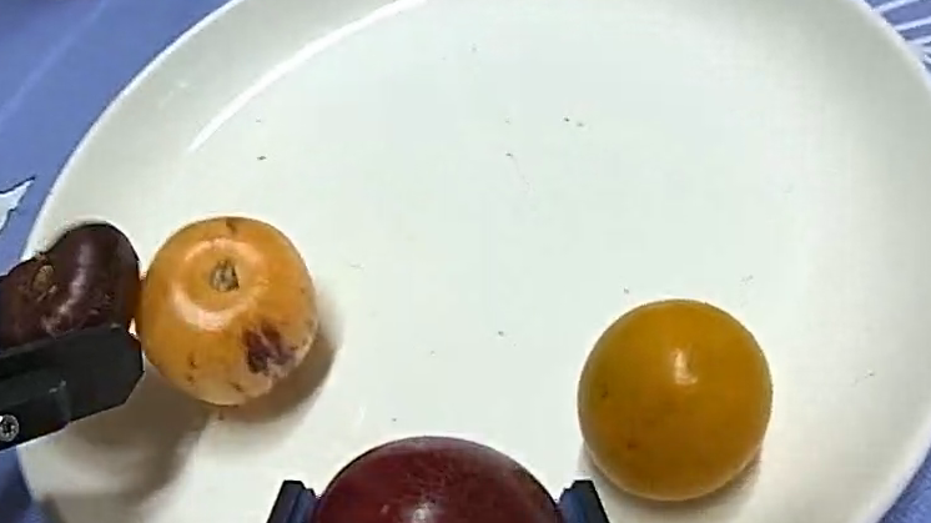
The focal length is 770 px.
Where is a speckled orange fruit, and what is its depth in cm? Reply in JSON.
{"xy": [678, 385], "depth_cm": 12.9}
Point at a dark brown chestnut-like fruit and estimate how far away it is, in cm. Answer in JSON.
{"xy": [81, 283], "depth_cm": 15.9}
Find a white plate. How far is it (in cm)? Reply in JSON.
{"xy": [511, 125], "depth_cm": 22.8}
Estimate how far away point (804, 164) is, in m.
0.18
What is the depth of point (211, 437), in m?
0.19
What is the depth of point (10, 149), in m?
0.33
